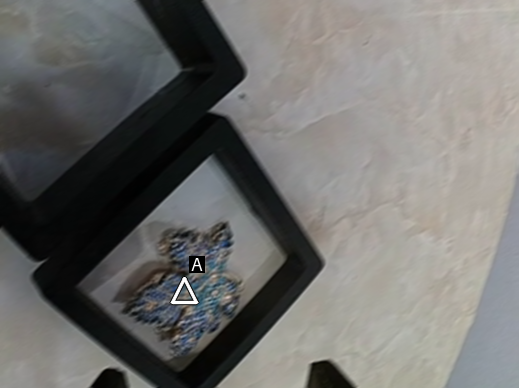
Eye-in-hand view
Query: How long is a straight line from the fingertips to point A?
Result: 41 millimeters
